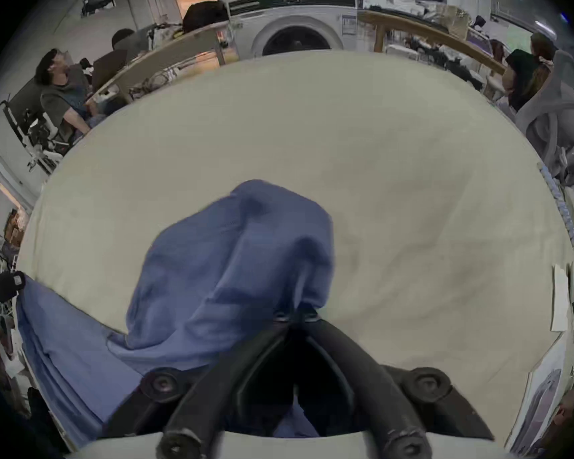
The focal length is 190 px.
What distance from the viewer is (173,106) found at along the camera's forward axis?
325 mm

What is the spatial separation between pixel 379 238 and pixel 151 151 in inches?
12.63

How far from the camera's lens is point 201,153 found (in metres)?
0.202

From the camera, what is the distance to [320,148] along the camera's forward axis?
179 mm

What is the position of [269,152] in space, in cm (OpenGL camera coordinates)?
(-1.8, 7.8, -18.4)

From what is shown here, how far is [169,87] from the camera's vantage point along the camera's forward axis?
482 mm

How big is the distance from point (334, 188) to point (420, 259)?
0.293 feet

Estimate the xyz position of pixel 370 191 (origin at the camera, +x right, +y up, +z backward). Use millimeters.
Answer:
(70, 32, -148)

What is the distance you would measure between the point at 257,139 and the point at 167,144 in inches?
6.02

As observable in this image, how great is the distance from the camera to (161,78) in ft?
3.243

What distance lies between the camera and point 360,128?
0.191 metres

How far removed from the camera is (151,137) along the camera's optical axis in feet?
0.847

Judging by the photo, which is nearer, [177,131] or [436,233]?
[436,233]

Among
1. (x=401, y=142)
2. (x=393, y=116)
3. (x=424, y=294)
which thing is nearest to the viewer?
(x=424, y=294)

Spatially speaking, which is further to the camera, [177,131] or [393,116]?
[177,131]

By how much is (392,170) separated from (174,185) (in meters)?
0.225

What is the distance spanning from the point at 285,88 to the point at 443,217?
12.15 inches

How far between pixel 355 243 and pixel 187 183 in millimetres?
172

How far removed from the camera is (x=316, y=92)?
0.826ft

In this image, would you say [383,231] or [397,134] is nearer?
[383,231]

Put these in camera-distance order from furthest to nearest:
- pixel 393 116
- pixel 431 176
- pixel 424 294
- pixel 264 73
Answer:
pixel 264 73
pixel 393 116
pixel 431 176
pixel 424 294

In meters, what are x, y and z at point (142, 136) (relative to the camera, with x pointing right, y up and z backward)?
(-0.285, 0.177, -0.272)

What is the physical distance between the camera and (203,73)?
474mm
